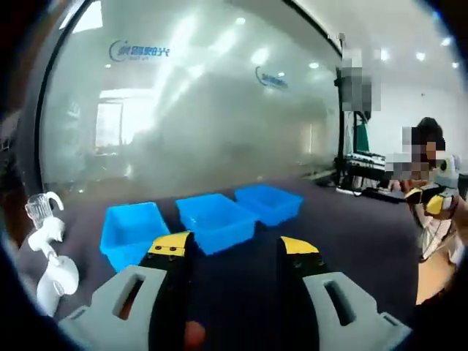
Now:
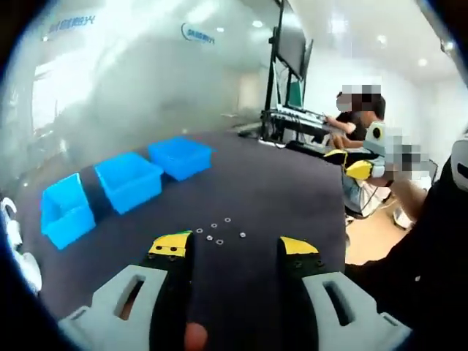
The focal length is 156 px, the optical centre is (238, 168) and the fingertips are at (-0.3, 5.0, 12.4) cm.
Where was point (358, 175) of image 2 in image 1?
[434, 210]
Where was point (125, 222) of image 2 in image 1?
[210, 265]
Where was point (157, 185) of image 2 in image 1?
[250, 231]
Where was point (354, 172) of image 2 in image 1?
[431, 208]
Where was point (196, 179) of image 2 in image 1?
[284, 227]
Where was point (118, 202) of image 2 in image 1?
[206, 244]
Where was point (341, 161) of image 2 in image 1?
[417, 201]
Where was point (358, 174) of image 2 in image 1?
[434, 209]
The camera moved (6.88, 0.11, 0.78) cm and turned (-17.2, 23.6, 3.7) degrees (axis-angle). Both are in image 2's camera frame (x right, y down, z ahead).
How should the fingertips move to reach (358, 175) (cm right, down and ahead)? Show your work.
In image 1: (434, 210)
Lens distortion: too large to triangulate
Estimated depth ~ 18.2 cm
Right of the camera ~ 18.0 cm
Down from the camera ~ 1.0 cm
Offset = (right, down, depth) - fingertips = (18.0, 1.0, 18.2) - (-0.3, 5.0, 12.4) = (18.3, -4.0, 5.8) cm
Between the fingers? no
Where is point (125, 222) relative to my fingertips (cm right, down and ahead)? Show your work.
In image 1: (210, 265)
Lens distortion: too large to triangulate
Estimated depth ~ 20.3 cm
Right of the camera ~ -19.4 cm
Down from the camera ~ 9.2 cm
Offset = (right, down, depth) - fingertips = (-19.4, 9.2, 20.3) - (-0.3, 5.0, 12.4) = (-19.1, 4.2, 7.9) cm
Between the fingers? no
